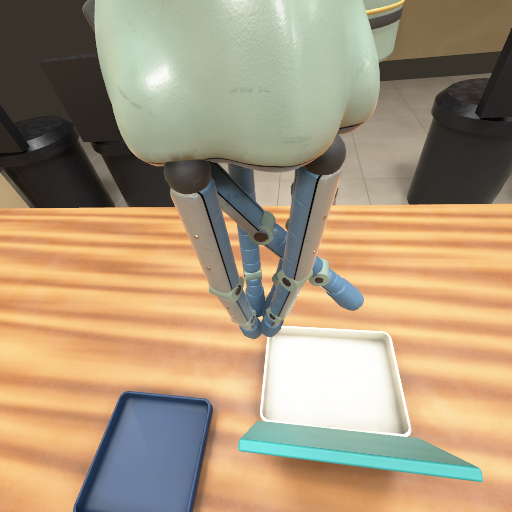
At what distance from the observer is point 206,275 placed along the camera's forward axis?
0.133m

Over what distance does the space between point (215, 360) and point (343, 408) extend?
17.5 centimetres

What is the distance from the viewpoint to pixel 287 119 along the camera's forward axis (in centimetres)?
7.1

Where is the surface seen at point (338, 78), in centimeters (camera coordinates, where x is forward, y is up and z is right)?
(7.3, 4.6, 2.1)

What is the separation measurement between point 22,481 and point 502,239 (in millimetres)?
771

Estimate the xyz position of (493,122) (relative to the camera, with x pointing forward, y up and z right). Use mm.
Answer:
(1209, 572, 1017)

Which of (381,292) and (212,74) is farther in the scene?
(381,292)

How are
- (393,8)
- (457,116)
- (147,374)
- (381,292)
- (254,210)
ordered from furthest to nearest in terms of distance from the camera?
1. (457,116)
2. (393,8)
3. (381,292)
4. (147,374)
5. (254,210)

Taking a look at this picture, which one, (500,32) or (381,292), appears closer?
(381,292)

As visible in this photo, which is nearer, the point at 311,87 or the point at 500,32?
the point at 311,87

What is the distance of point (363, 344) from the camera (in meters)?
0.387

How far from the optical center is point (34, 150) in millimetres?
1499

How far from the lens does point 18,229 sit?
0.663 metres

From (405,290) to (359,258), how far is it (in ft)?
0.296

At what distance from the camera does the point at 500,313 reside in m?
0.400

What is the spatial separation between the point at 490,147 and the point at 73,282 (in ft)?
5.573

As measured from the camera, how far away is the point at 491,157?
132.3 centimetres

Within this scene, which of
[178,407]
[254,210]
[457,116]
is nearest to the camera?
[254,210]

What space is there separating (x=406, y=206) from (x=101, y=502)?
65.7 centimetres

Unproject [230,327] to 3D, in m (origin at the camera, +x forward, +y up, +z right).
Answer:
(0.429, -0.109, -0.039)

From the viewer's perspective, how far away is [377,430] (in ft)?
1.041

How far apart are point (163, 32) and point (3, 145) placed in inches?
75.51

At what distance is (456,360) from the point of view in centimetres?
36.3
